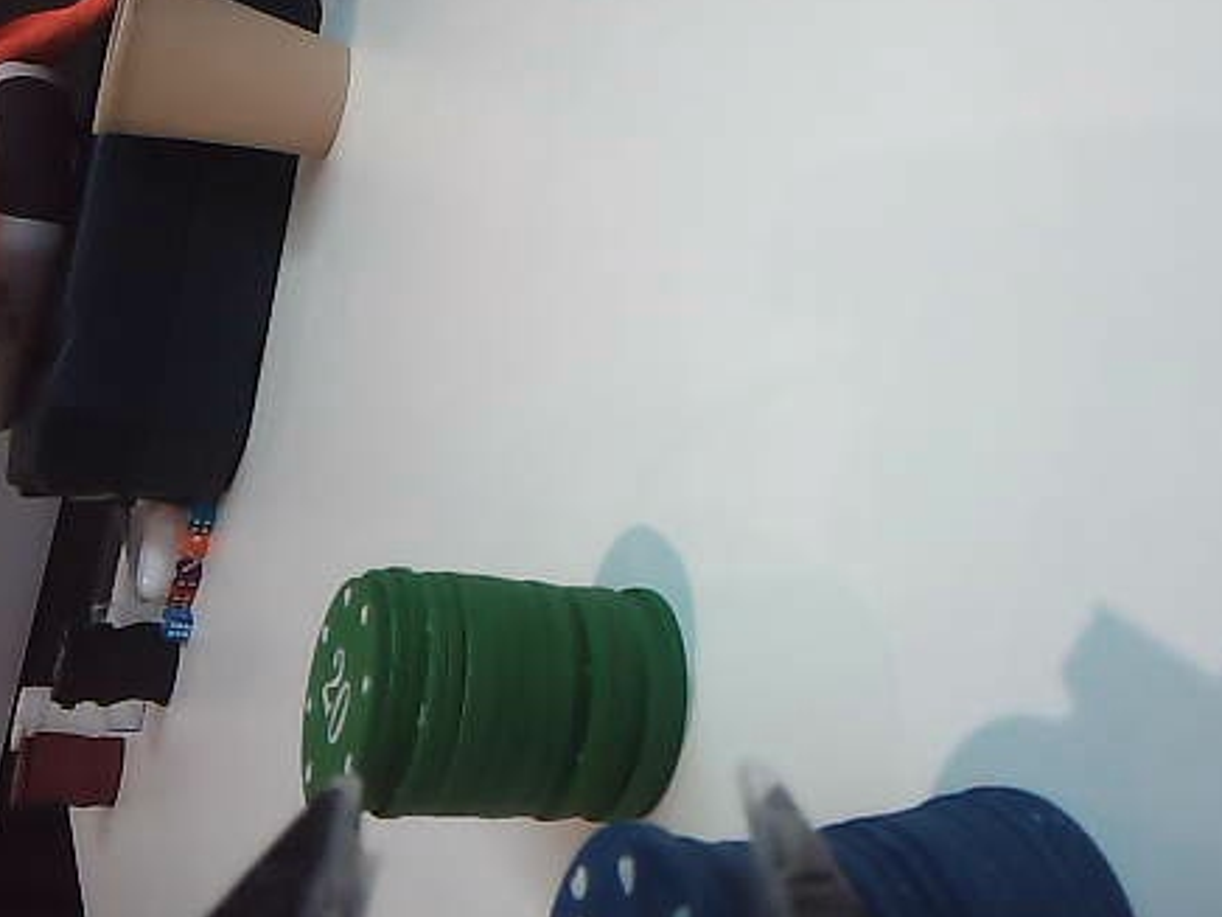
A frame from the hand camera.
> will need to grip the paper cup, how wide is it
5.9 centimetres
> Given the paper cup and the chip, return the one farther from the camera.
The paper cup
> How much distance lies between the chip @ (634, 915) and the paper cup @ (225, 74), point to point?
46.8 centimetres
